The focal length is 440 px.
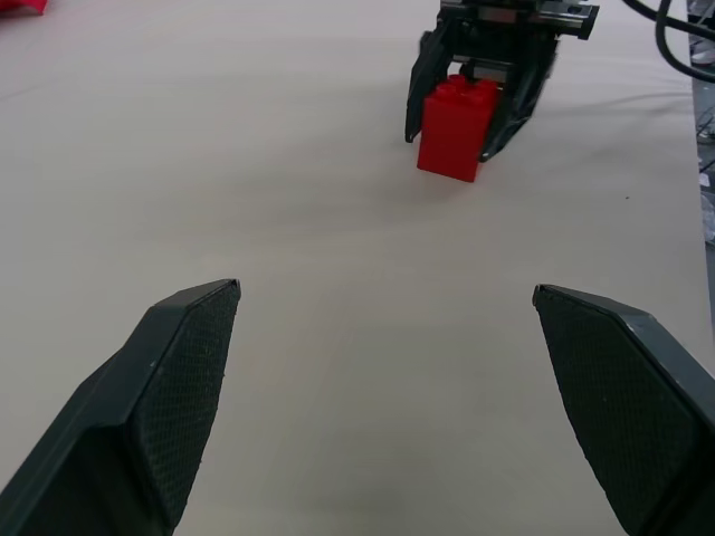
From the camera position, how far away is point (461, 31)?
0.23 metres

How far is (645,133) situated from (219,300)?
292 mm

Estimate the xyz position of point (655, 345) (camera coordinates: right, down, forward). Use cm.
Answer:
(4.6, 1.2, 6.8)

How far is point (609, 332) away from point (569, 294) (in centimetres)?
1.7

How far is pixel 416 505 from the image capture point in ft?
0.29

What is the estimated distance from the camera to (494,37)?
22.8 centimetres

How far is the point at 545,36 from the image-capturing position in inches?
8.47

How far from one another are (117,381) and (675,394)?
0.08 m

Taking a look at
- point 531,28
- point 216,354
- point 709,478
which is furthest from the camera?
point 531,28

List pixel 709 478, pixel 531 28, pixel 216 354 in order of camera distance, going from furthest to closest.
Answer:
pixel 531 28, pixel 216 354, pixel 709 478

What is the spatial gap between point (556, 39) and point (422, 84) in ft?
0.22

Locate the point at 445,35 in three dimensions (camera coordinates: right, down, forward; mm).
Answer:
(47, -124, 231)

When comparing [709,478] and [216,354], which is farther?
[216,354]

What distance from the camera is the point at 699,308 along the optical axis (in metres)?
0.17

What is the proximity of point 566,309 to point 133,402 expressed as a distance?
80 mm

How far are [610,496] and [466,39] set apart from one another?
228 millimetres

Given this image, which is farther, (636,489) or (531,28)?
(531,28)

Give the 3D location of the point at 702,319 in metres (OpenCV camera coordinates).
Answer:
(0.132, 0.019, 0.166)

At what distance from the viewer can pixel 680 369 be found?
6.3cm

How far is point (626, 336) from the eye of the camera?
70 mm

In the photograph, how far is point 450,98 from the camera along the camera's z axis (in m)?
0.21

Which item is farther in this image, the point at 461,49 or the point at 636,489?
the point at 461,49

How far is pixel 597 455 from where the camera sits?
7.6 cm
